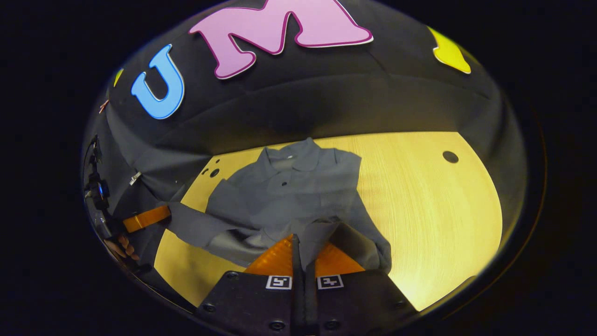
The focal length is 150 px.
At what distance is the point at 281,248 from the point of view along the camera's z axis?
110 millimetres

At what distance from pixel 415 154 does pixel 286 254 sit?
41.0cm

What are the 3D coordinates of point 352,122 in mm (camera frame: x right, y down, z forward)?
(151, -161, 388)

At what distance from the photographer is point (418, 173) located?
0.896 ft

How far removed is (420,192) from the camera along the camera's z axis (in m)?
0.24

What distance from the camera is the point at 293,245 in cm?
11.7

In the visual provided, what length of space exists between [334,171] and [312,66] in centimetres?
27.4

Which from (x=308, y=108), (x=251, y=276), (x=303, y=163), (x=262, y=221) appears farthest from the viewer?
(x=303, y=163)

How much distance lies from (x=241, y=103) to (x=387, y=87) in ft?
1.21

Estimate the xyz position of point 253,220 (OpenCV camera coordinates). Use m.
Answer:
(-0.105, 0.125, 0.309)

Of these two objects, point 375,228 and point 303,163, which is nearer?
point 375,228

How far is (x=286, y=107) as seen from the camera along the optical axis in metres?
0.35

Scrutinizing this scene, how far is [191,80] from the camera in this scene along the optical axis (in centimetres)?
24.1

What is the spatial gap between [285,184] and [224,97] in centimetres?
31.3

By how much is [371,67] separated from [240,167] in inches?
21.24

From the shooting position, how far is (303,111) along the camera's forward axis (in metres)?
0.37

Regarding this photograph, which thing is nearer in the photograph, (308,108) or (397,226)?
(397,226)

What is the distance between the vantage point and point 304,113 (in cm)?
37.1

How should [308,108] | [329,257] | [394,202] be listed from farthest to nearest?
[308,108] → [394,202] → [329,257]

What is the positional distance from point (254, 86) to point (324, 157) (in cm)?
28.0

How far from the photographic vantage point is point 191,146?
575 mm

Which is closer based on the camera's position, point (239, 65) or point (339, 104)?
point (239, 65)

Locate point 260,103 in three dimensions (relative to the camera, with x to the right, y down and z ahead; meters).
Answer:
(-0.101, -0.201, 0.341)
